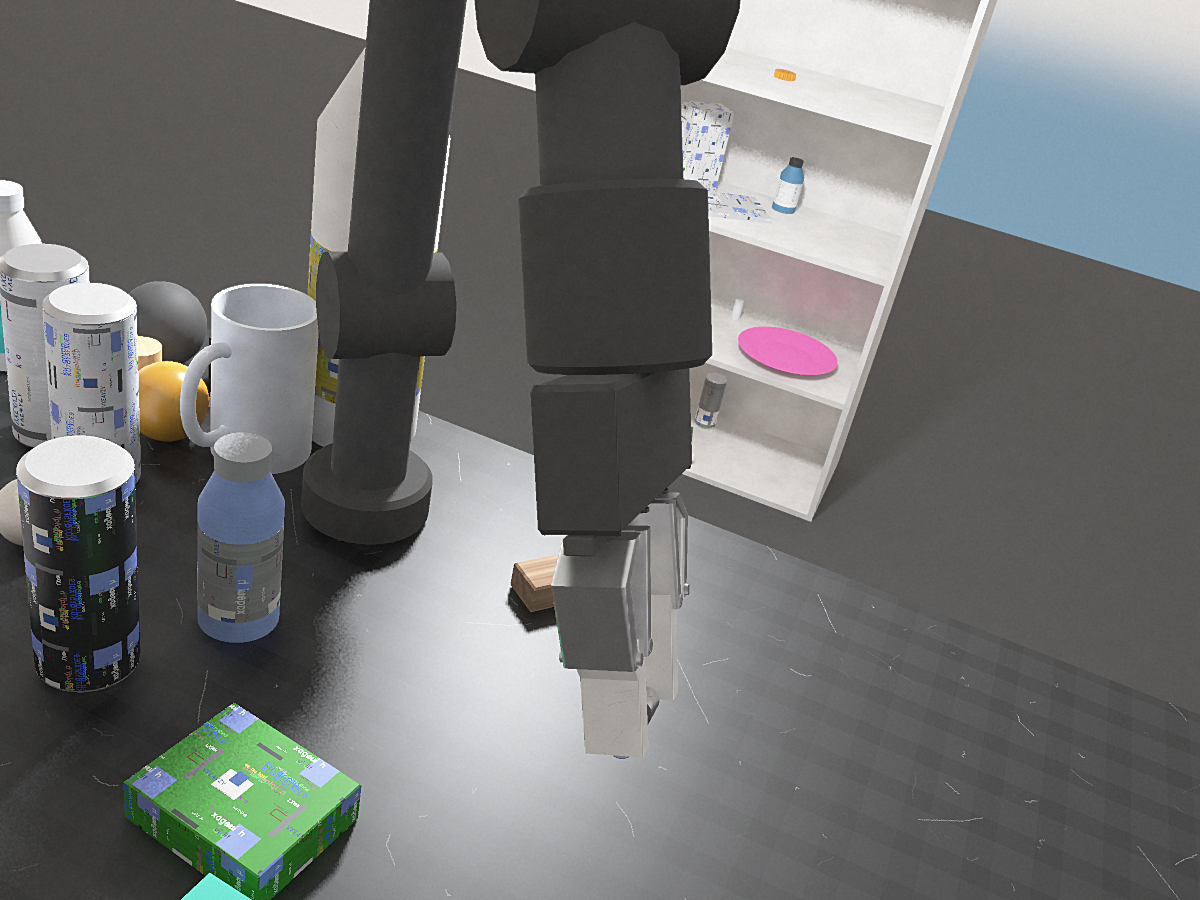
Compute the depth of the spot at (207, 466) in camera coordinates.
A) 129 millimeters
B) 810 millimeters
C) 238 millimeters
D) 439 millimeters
B) 810 millimeters

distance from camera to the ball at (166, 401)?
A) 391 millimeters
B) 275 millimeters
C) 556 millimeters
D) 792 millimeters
D) 792 millimeters

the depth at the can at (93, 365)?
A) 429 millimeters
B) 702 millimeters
B) 702 millimeters

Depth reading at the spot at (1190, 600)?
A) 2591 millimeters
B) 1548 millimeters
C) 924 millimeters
A) 2591 millimeters

